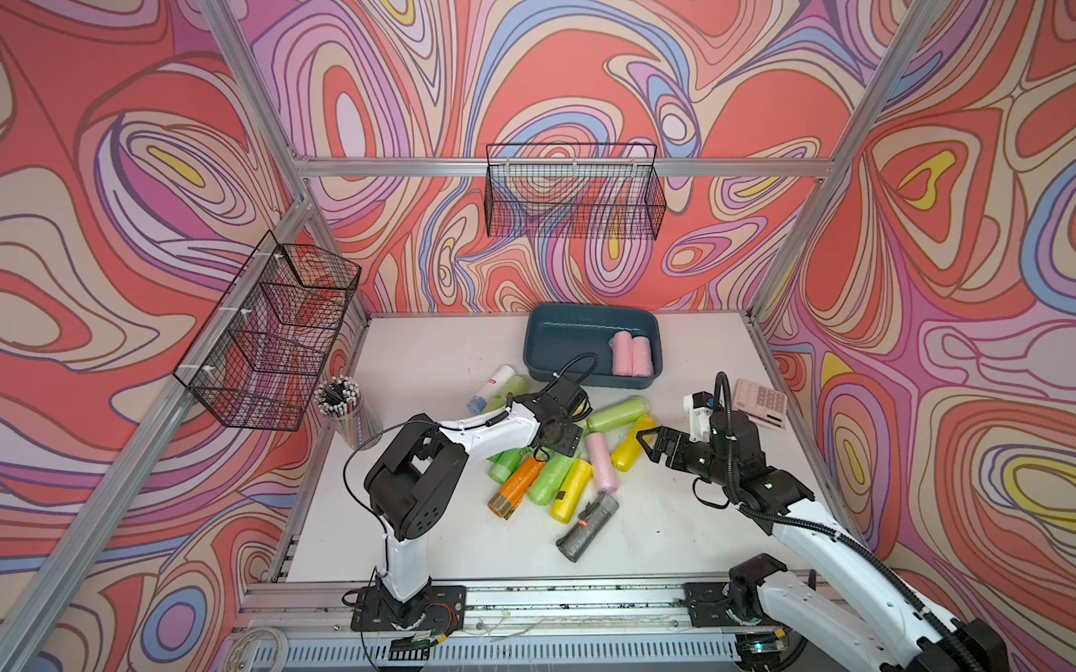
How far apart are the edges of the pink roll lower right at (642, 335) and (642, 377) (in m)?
0.127
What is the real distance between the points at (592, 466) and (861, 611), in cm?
49.4
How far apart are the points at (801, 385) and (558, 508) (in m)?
0.714
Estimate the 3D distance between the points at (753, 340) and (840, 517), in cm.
49.4
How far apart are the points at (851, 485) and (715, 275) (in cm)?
60.5
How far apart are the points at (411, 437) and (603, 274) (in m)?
0.808
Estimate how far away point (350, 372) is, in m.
1.148
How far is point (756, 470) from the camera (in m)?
0.619
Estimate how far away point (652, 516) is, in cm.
86.2
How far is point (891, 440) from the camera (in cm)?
78.3
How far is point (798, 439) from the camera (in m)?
0.974
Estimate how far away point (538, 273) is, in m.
1.159
